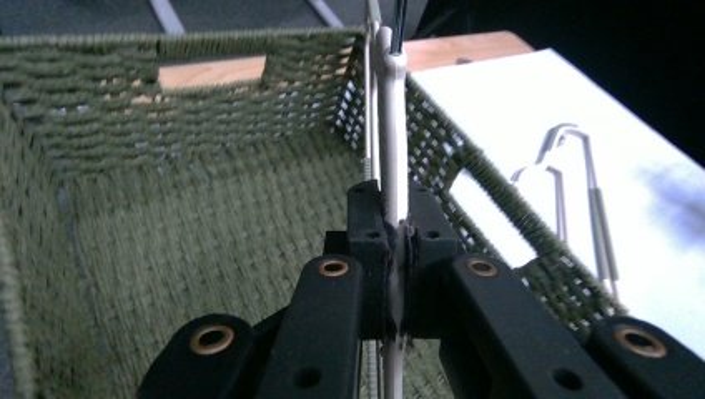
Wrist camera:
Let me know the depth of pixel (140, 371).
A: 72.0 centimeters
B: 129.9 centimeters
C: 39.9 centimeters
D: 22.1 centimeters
D

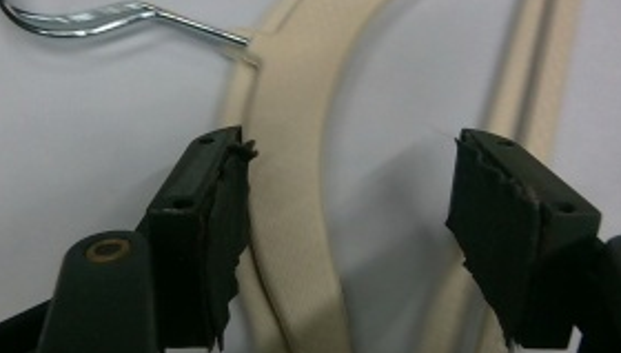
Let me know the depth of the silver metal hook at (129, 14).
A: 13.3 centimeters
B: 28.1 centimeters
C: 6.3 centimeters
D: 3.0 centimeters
A

